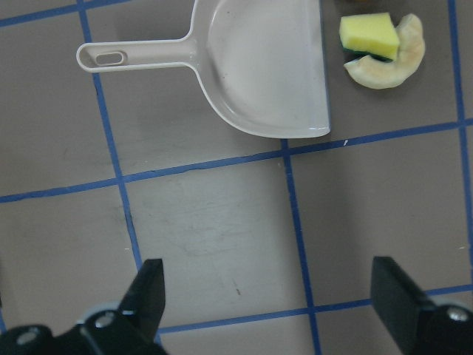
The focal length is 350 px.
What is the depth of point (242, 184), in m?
0.486
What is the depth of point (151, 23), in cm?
46.0
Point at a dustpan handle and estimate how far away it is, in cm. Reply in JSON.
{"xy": [137, 55], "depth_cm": 39.2}
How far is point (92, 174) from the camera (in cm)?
49.3
